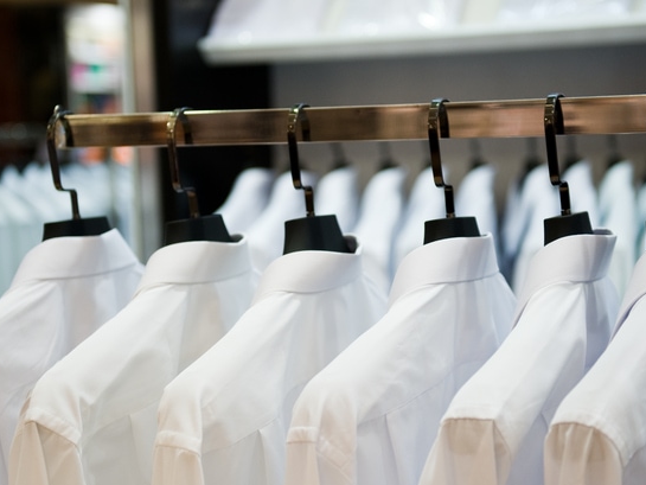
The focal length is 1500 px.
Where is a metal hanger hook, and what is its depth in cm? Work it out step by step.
Position in the image: (435, 151)
Opposite edges: (435, 99), (448, 217)
Size in the image = √((448 − 435)² + (217 − 99)²) = 119 px
Real size ≈ 9.9 cm
Distance from the camera = focal length × real size ÷ size in the image = 1500 × 9.9 ÷ 119 = 124.8 cm
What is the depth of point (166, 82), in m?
1.973
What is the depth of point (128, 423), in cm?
129.8
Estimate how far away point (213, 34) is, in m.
2.010
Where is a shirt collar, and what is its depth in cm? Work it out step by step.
Position in the image: (76, 257)
Opposite edges: (18, 268), (130, 249)
Size in the image = √((130 − 18)² + (268 − 249)²) = 114 px
Real size ≈ 10.6 cm
Distance from the camera = focal length × real size ÷ size in the image = 1500 × 10.6 ÷ 114 = 139.5 cm
